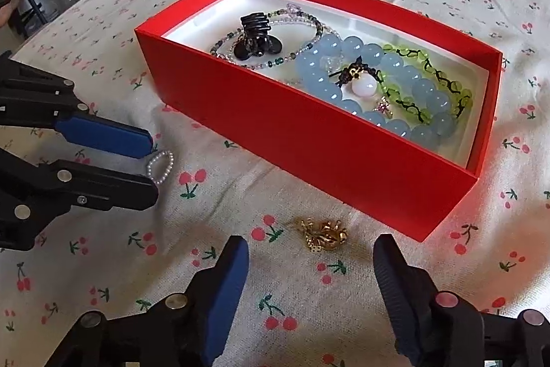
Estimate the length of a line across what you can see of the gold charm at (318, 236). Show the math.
Actual size: about 2.0 cm
Edges: (303, 235), (347, 238)
Size in pixels = sqrt((347 - 303)^2 + (238 - 235)^2) = 44 px
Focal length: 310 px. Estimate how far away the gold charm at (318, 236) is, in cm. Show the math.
Distance = focal length * actual size / size in pixels = 310 * 2.0 / 44 = 14.1 cm
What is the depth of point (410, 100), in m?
0.134
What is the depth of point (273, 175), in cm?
15.1
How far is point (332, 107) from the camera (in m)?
0.102
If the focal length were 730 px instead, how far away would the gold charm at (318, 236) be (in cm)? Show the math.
Distance = focal length * actual size / size in pixels = 730 * 2.0 / 44 = 33.2 cm
